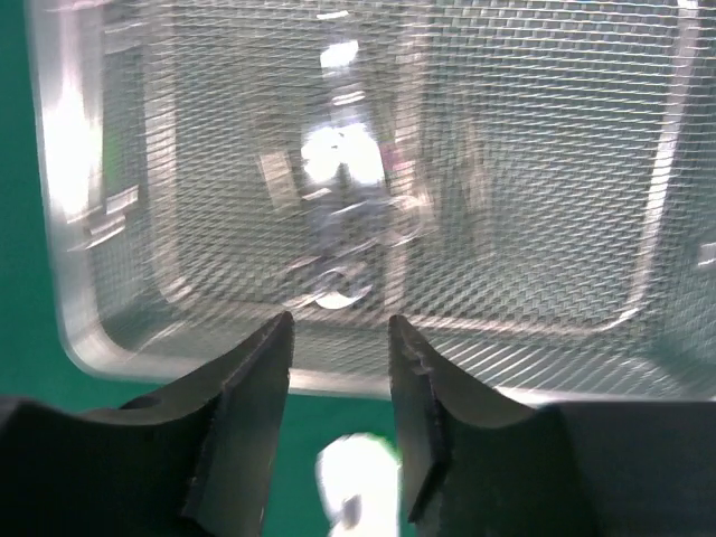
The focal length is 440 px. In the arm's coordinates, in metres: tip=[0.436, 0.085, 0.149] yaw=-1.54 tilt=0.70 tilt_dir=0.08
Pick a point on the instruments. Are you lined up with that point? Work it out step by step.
Instruments: at (347, 252)
Going straight down, the gripper lands at: (357, 264)
Offset right in the image ≈ -0.006 m
Offset up in the image ≈ 0.008 m
Image right, in the arm's axes = (cos(yaw), sin(yaw)) = (cos(-1.54), sin(-1.54)) = (0.031, -1.000)
Image up, in the arm's axes = (-sin(yaw), cos(yaw)) = (1.000, 0.031)
Move = offset right * image right + offset up * image up = -0.006 * (0.031, -1.000) + 0.008 * (1.000, 0.031) = (0.008, 0.006) m
New position = tip + move = (0.436, 0.085) + (0.008, 0.006) = (0.444, 0.091) m
Distance to move = sqrt(0.008^2 + 0.006^2) = 0.010 m
Lined up (within 0.02 m)? 0.010 < 0.02, so yes
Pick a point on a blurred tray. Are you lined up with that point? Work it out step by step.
Blurred tray: at (537, 145)
Going straight down, the gripper lands at: (357, 264)
Offset right in the image ≈ 0.106 m
Offset up in the image ≈ 0.073 m
Image right, in the arm's axes = (cos(yaw), sin(yaw)) = (cos(-1.54), sin(-1.54)) = (0.031, -1.000)
Image up, in the arm's axes = (-sin(yaw), cos(yaw)) = (1.000, 0.031)
Move = offset right * image right + offset up * image up = 0.106 * (0.031, -1.000) + 0.073 * (1.000, 0.031) = (0.076, -0.104) m
New position = tip + move = (0.436, 0.085) + (0.076, -0.104) = (0.512, -0.019) m
Distance to move = sqrt(0.076^2 + (-0.104)^2) = 0.129 m
Lined up (within 0.02 m)? 0.129 >= 0.02, so no
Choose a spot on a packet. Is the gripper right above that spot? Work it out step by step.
Packet: at (358, 492)
Going straight down, the gripper lands at: (357, 264)
Offset right in the image ≈ 0.003 m
Offset up in the image ≈ -0.169 m
Image right, in the arm's axes = (cos(yaw), sin(yaw)) = (cos(-1.54), sin(-1.54)) = (0.031, -1.000)
Image up, in the arm's axes = (-sin(yaw), cos(yaw)) = (1.000, 0.031)
Move = offset right * image right + offset up * image up = 0.003 * (0.031, -1.000) + (-0.169) * (1.000, 0.031) = (-0.169, -0.008) m
New position = tip + move = (0.436, 0.085) + (-0.169, -0.008) = (0.267, 0.077) m
Distance to move = sqrt((-0.169)^2 + (-0.008)^2) = 0.169 m
Lined up (within 0.02 m)? 0.169 >= 0.02, so no
